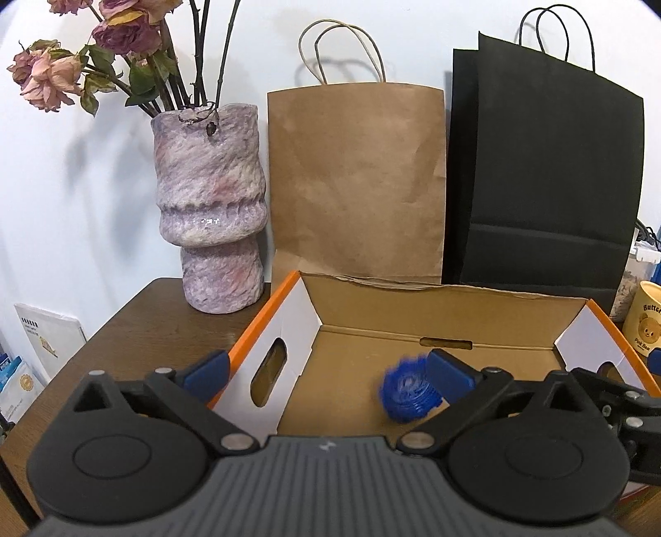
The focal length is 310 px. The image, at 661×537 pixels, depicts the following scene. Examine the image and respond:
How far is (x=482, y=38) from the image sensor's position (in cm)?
20.6

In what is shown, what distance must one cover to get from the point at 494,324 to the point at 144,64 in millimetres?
474

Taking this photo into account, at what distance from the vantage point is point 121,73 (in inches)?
9.85

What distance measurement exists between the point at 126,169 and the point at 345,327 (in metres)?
0.433

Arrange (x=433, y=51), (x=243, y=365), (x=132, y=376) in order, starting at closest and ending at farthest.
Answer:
(x=243, y=365) < (x=132, y=376) < (x=433, y=51)

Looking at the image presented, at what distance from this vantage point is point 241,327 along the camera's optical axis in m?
0.343

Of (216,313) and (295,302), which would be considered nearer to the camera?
(295,302)

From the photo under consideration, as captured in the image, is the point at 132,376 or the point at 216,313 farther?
the point at 216,313

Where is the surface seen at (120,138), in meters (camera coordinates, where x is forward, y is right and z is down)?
(0.387, -0.345, -0.229)

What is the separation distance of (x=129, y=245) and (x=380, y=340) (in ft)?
1.507

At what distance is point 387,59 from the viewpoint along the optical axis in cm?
31.2

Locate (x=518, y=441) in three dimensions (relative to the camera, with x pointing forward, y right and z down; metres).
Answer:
(0.051, 0.042, 0.037)

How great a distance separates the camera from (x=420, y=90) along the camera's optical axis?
0.283 meters

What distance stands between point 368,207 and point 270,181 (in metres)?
0.124

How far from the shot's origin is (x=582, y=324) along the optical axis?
0.247 metres

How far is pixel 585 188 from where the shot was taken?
24.4cm

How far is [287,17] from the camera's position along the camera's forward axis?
0.296 m

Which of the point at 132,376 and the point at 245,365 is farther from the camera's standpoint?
the point at 132,376

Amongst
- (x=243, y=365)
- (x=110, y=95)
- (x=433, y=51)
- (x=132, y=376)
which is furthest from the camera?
(x=110, y=95)

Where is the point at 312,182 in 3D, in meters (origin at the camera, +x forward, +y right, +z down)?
(0.340, -0.019, -0.106)

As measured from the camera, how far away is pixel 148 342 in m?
0.306

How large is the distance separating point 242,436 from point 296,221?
0.320 m

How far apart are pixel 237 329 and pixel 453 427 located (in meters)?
0.308
